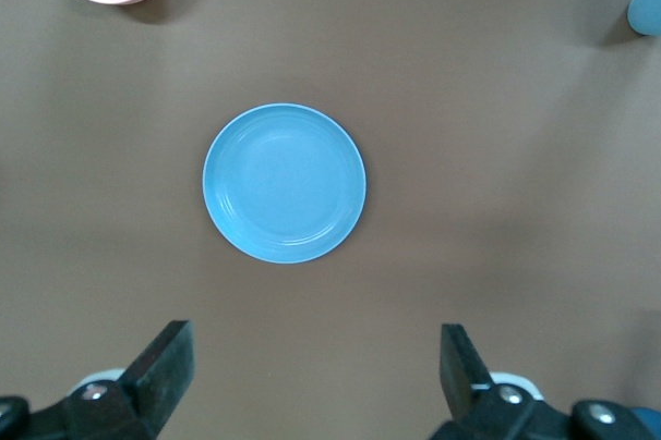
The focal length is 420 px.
<question>Please tell me how far I should go up or down in the gripper frame to center on the blue dish at <285, 183>. (Unit: inches)</question>
<answer>up by 0.5 in</answer>
<question>Sideways adjustment for the blue dish at <285, 183> in inches?</question>
<answer>left by 2.6 in</answer>
<question>How far in the gripper's pointing direction does the blue dish at <285, 183> lie beyond the fingertips in inches?</question>
<answer>14.9 in</answer>
